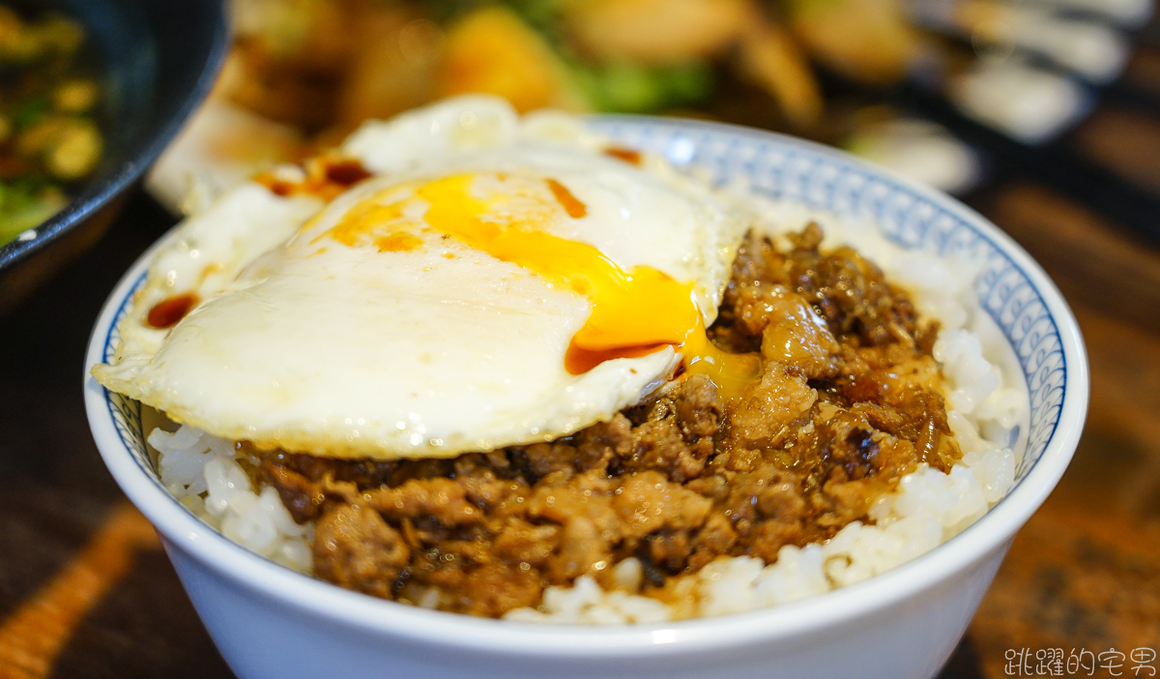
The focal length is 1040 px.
Which sits closer to the camera, the runny egg yolk at x=563, y=265 or pixel x=11, y=516, in this frame? Reply in plain English.
Answer:
Of the runny egg yolk at x=563, y=265 and pixel x=11, y=516, nearest the camera position is the runny egg yolk at x=563, y=265.
Is the minced pork topping at x=660, y=457 in excess of 0.072 meters from the lens? (Y/N)
Answer:
Y
What's the range from the camera to pixel x=505, y=520 in metres? Roughly is fine. Reply in plain English.
Answer:
As far as I can tell, pixel x=505, y=520 is 0.11 meters from the camera.
What is the depth value of the fried egg at x=436, y=296 in metres? Roughly is fine. Reply in plain English.
Answer:
The estimated depth of the fried egg at x=436, y=296 from the camera is 0.12 meters.
Find the depth of pixel x=449, y=327. I need it in metres. Roughly is fine. Reply in plain English.
Answer:
From the viewpoint of this photo, pixel x=449, y=327 is 0.12 meters away.
